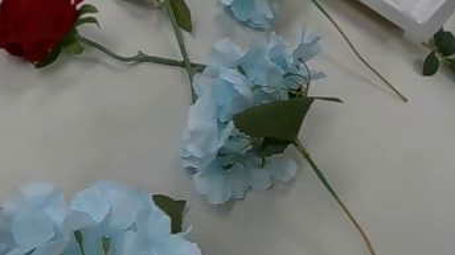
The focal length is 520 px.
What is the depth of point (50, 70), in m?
0.486
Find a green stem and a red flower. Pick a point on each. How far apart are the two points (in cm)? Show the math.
Green stem: at (406, 101), depth ≈ 62.9 cm
Red flower: at (32, 21), depth ≈ 44.3 cm
Offset across the image ≈ 39.8 cm
Depth offset = 62.9 − 44.3 = 18.6 cm
Total distance = √(offset across the image² + depth offset²) = √(39.8² + 18.6²) = 43.9 cm
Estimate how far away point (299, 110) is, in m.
0.416
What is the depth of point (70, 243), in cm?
29.7
